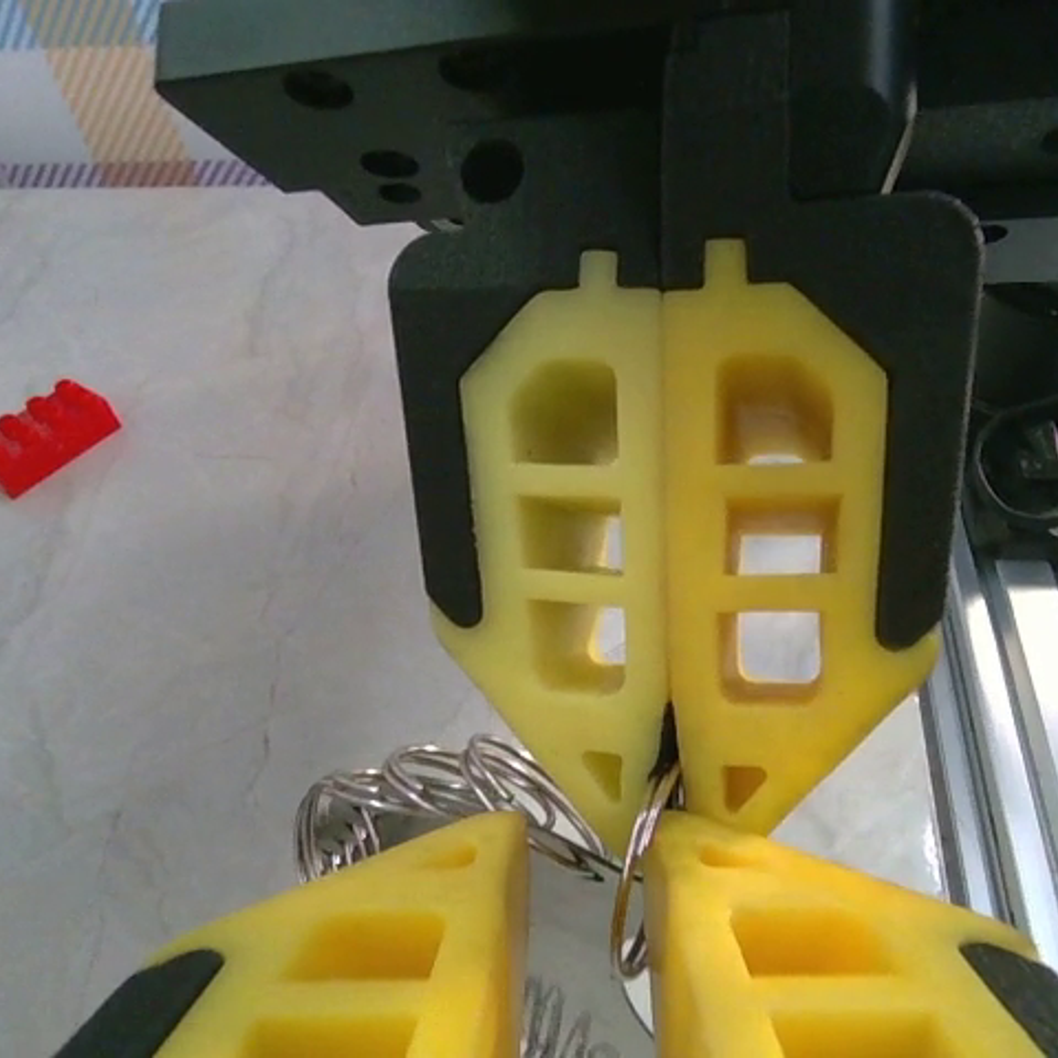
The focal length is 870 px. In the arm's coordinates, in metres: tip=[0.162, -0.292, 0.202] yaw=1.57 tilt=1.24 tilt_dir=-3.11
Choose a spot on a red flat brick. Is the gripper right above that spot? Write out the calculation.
Red flat brick: pixel (38, 435)
Spot straight below the gripper: (585, 859)
Offset right in the picture ≈ -0.280 m
Offset up in the picture ≈ 0.292 m
Picture right, in the arm's axes = (cos(yaw), sin(yaw)) = (cos(1.57), sin(1.57)) = (0.001, 1.000)
Picture up, in the arm's axes = (-sin(yaw), cos(yaw)) = (-1.000, 0.001)
Move = offset right × picture right + offset up × picture up = -0.280 × (0.001, 1.000) + 0.292 × (-1.000, 0.001) = (-0.292, -0.280) m
New position = tip + move = (0.162, -0.292) + (-0.292, -0.280) = (-0.130, -0.572) m
Length of the move = √((-0.292)² + (-0.280)²) = 0.405 m
Lined up (within 0.02 m)? 0.405 ≥ 0.02, so no
